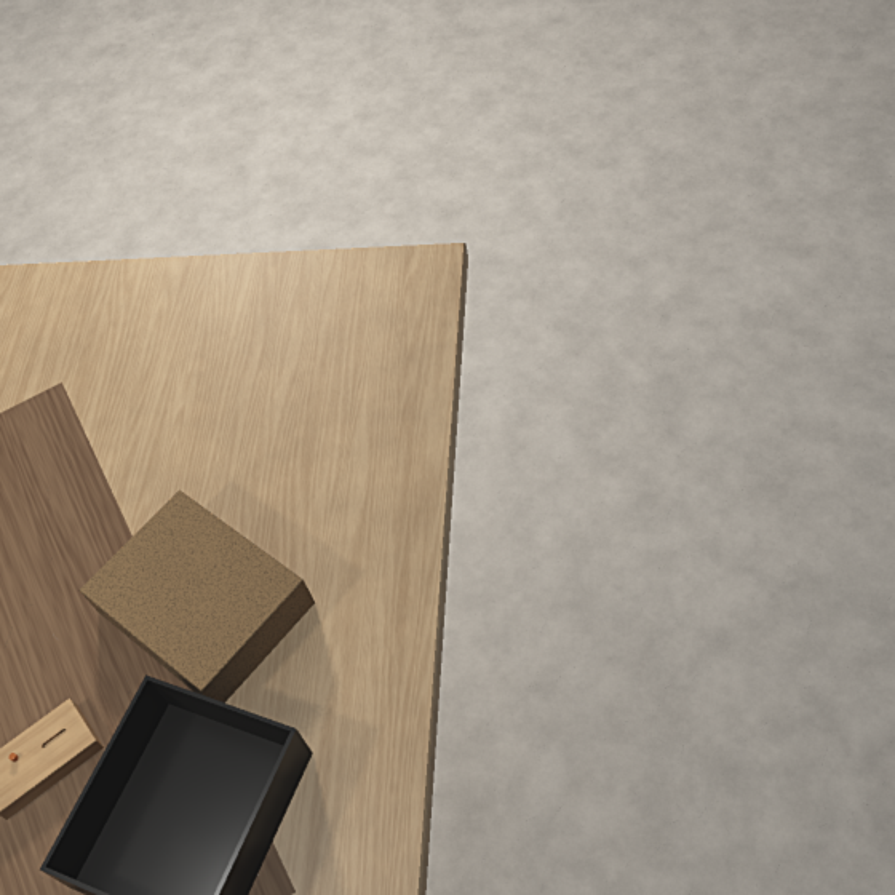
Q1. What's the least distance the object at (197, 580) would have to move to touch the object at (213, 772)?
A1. 0.6 centimeters.

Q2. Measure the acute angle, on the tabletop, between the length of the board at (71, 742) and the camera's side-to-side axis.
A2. 38 deg.

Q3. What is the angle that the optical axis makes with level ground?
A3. 56 deg.

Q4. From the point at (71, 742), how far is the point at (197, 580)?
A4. 17.5 centimeters.

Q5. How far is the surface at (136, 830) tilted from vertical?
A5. 90 deg.

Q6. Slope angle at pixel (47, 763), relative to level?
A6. 1 deg.

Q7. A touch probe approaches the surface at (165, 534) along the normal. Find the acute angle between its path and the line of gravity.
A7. 0 deg.

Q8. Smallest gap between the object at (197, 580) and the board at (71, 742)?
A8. 7.4 centimeters.

